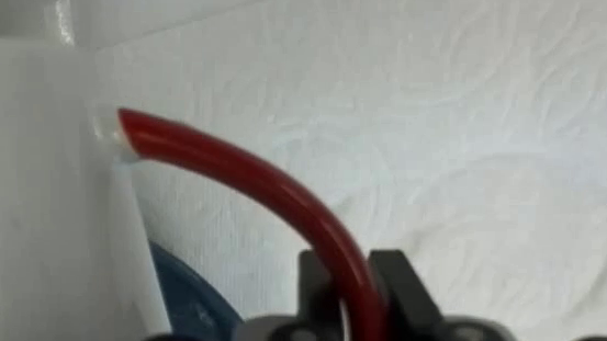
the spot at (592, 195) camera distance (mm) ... 296
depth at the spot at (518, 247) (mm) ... 301
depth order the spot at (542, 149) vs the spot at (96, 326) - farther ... spot at (542, 149)
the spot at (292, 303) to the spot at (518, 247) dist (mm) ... 85
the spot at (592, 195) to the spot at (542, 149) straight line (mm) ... 24
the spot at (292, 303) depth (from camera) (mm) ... 308
